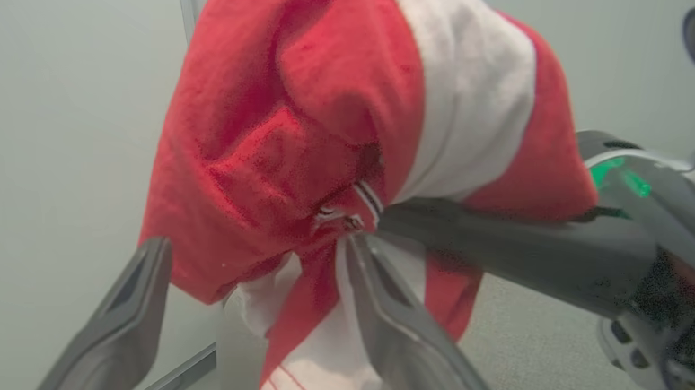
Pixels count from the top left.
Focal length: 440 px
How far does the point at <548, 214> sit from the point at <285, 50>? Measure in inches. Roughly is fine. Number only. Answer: 3
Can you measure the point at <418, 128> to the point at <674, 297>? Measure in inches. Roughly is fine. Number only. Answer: 3
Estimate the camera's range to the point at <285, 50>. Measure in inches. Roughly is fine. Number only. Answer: 4
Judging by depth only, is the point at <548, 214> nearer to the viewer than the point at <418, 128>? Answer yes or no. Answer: no
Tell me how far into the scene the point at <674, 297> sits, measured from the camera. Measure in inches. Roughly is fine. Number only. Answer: 5
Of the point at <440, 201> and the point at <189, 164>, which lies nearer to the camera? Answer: point at <189, 164>
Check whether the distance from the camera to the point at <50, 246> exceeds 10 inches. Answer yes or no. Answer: yes
